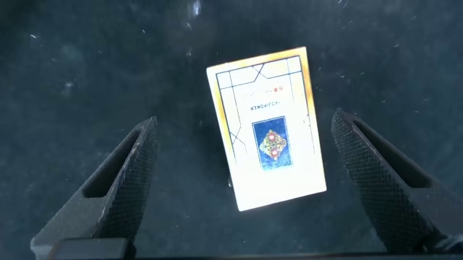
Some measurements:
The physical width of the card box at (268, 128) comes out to 5.8 centimeters.
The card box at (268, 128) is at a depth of 14.3 centimeters.
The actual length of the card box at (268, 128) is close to 9.2 centimeters.
